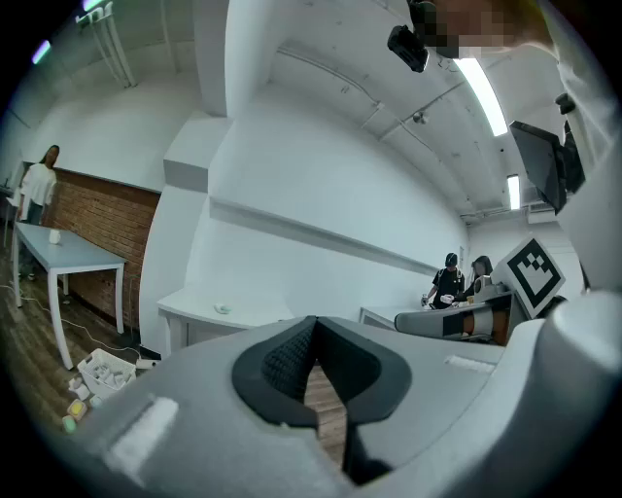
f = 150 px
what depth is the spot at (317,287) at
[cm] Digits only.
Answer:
145.2
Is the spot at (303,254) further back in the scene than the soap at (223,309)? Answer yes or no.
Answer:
yes
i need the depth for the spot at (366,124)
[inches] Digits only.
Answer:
66.6
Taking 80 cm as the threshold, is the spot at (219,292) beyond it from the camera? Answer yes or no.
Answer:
yes
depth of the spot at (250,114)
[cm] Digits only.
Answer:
112.6
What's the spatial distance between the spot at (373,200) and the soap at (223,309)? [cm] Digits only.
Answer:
175.8
